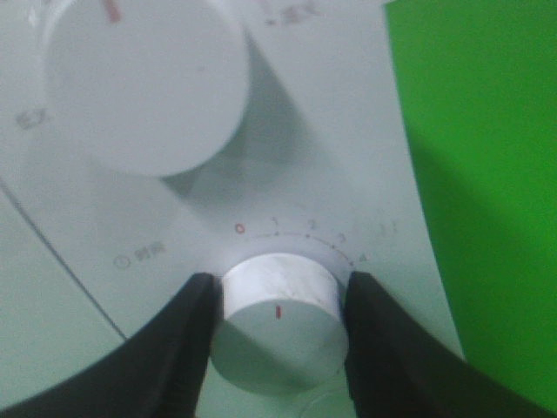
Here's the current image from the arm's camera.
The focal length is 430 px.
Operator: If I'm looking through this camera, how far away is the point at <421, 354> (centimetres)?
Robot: 8.1 cm
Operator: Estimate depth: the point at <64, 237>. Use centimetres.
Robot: 10.8 cm
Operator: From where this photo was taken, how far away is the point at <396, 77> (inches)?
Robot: 3.9 in
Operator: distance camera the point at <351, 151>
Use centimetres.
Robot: 10.3 cm
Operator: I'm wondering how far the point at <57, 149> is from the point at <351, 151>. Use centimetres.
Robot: 6.7 cm
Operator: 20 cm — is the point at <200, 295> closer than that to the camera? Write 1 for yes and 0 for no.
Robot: 1
